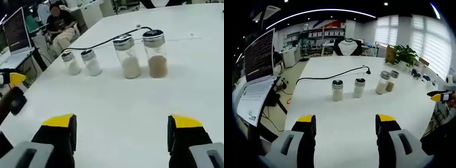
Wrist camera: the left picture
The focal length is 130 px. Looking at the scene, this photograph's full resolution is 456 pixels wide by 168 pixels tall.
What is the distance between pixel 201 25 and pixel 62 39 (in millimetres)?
1940

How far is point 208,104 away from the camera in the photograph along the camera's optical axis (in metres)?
0.23

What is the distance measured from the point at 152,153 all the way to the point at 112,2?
4.48 metres

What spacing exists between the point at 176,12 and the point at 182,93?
691 mm

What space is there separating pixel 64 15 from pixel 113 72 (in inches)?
84.92

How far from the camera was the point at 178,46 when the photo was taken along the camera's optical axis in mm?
419

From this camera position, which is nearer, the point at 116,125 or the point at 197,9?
the point at 116,125

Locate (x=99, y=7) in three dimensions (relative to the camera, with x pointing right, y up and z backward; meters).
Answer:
(-0.383, 2.121, -3.179)

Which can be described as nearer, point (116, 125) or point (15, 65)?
point (116, 125)

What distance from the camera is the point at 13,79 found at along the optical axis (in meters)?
0.27

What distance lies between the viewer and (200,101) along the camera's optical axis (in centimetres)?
24.6

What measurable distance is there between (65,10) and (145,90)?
2344 mm

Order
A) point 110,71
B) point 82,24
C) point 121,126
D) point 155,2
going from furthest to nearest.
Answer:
point 82,24 → point 155,2 → point 110,71 → point 121,126

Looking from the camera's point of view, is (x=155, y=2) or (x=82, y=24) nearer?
(x=155, y=2)

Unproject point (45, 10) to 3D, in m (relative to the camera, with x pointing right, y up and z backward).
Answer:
(-2.034, 2.054, -3.047)

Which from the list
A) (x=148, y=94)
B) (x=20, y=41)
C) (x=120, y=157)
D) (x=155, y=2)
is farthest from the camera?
(x=155, y=2)

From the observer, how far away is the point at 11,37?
643 mm

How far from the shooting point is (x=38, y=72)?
84.35 inches

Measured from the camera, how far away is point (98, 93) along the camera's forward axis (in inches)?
15.19

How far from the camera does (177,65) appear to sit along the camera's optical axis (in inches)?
13.91

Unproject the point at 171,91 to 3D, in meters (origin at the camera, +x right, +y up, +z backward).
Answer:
(0.144, -0.023, -0.300)

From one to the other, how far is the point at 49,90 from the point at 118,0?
4738 mm

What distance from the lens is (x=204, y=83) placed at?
27.1cm
